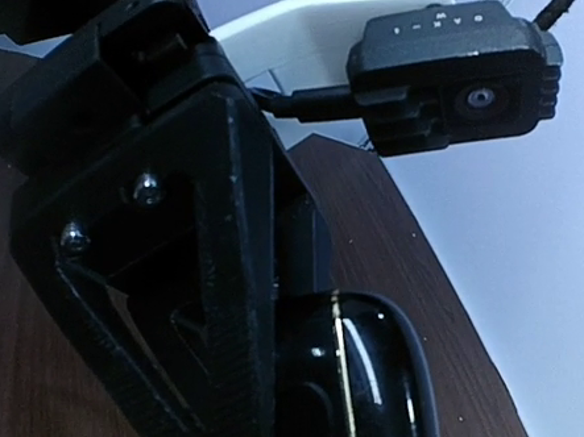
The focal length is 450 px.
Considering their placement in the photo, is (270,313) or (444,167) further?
(444,167)

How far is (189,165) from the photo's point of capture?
3.27 inches

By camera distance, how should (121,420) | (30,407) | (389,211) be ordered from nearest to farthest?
(30,407), (121,420), (389,211)

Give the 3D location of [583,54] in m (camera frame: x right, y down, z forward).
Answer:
(0.437, -0.254, 0.546)

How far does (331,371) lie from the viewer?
3.00 inches

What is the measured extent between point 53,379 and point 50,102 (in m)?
0.251

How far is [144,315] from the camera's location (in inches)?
3.76

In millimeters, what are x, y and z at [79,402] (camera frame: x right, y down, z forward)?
(-147, 124, 265)

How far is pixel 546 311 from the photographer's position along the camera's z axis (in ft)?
1.797

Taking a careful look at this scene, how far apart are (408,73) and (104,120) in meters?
0.070

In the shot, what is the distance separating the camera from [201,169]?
0.270 ft

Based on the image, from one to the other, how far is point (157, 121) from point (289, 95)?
44mm

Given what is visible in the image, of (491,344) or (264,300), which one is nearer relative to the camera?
(264,300)

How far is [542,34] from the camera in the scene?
0.091 meters

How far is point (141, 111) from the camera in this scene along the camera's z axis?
0.301ft

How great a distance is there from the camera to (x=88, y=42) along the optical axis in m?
0.086

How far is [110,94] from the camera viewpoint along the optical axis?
0.290 ft

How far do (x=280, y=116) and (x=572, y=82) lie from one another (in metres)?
0.635

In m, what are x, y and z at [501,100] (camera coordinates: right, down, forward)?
(0.053, -0.031, 0.103)

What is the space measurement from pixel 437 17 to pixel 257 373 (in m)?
0.091

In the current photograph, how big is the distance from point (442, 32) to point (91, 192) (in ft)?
0.287

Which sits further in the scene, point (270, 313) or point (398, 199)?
point (398, 199)

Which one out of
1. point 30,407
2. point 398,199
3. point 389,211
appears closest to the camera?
point 30,407
